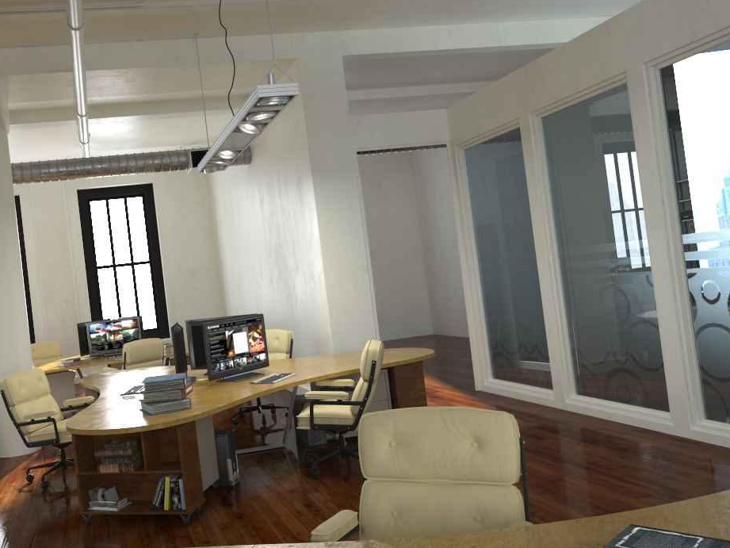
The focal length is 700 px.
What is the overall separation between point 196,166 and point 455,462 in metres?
8.29

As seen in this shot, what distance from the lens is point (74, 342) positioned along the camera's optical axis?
13255mm

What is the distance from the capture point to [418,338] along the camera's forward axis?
1581cm

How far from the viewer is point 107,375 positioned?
7.58m

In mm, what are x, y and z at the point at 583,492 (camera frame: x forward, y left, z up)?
(4931, -1373, -1411)

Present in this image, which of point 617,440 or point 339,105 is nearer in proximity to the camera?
point 617,440

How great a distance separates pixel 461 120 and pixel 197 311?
25.8ft

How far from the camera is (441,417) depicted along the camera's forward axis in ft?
9.35

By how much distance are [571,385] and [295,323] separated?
3.63m

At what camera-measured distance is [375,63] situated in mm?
10008

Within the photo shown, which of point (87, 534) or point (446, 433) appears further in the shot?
point (87, 534)

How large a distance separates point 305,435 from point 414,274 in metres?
9.77

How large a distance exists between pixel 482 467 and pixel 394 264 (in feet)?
44.0

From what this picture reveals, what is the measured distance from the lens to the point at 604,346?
6.97 m

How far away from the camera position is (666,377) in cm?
627

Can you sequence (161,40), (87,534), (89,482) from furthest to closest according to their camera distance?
1. (161,40)
2. (89,482)
3. (87,534)

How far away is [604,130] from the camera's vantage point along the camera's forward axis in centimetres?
664

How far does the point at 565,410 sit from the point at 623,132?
2714 mm

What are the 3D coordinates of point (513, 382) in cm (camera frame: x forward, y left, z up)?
(837, -161, -121)

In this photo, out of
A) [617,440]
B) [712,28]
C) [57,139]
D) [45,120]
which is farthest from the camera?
[57,139]

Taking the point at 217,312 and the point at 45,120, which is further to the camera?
the point at 217,312

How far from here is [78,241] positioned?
13.6 metres

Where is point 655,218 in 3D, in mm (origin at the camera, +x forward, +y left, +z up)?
(6143, -2232, 439)
